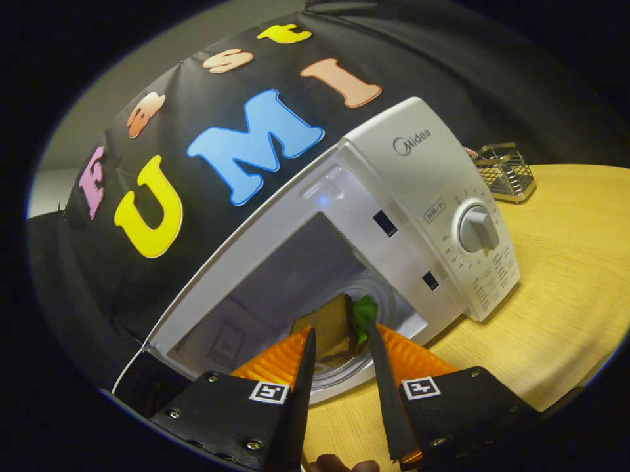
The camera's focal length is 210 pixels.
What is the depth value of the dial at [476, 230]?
130 mm
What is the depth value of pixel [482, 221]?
119 mm
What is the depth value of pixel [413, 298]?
174 mm
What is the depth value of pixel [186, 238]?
587 mm
